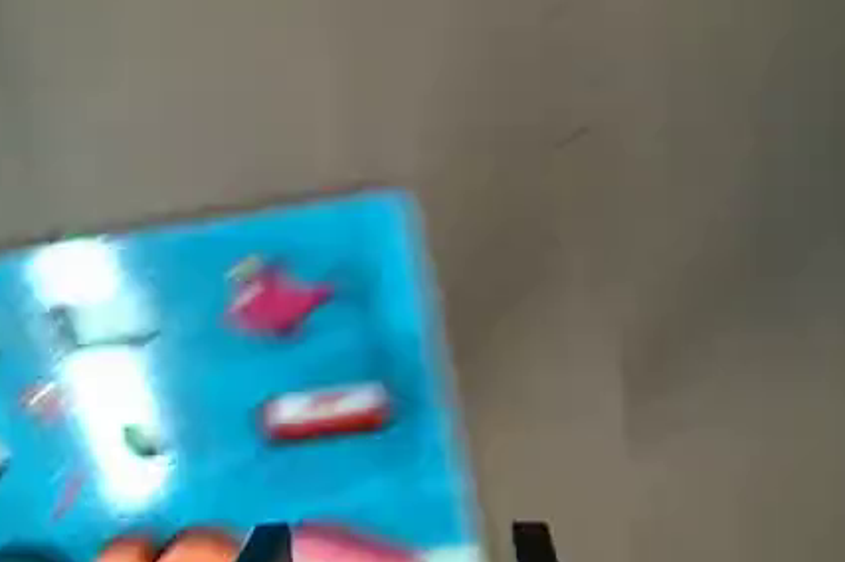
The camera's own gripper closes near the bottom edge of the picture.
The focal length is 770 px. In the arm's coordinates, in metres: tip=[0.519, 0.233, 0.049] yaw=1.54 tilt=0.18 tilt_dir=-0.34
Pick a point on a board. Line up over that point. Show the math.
Board: pixel (171, 343)
Where the gripper would land: (423, 455)
Error right in the picture ≈ -0.061 m
Error up in the picture ≈ 0.030 m
Picture right, in the arm's axes = (cos(yaw), sin(yaw)) = (cos(1.54), sin(1.54)) = (0.031, 1.000)
Picture up, in the arm's axes = (-sin(yaw), cos(yaw)) = (-1.000, 0.031)
Move = error right · picture right + error up · picture up = -0.061 · (0.031, 1.000) + 0.030 · (-1.000, 0.031) = (-0.032, -0.060) m
Target = tip + move = (0.519, 0.233) + (-0.032, -0.060) = (0.487, 0.173) m
Length of the move = √((-0.032)² + (-0.060)²) = 0.068 m
Lined up before the move (within 0.02 m)? 0.068 ≥ 0.02, so no
